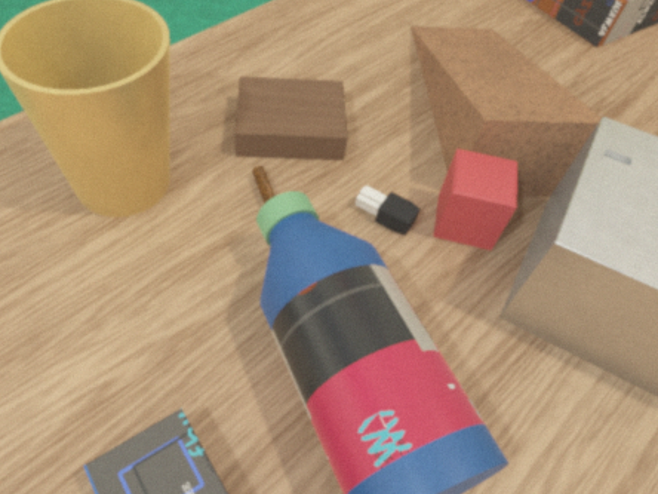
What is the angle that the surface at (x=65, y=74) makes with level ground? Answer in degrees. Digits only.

83

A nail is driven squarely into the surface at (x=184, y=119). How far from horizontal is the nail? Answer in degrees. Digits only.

90

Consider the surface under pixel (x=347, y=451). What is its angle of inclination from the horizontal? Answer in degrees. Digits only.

62

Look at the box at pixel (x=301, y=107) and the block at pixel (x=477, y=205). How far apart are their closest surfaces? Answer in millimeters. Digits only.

63

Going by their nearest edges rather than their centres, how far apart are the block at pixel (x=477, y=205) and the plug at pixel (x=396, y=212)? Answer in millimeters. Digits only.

11

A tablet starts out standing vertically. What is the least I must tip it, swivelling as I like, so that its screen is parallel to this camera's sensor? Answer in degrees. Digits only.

54

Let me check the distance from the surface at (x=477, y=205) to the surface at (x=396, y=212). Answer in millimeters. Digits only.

45

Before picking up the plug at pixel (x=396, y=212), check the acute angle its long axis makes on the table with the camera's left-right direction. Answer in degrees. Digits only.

31

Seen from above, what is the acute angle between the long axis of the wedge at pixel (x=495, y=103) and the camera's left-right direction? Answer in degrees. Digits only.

87

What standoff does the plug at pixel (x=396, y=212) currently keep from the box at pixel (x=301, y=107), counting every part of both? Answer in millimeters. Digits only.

32

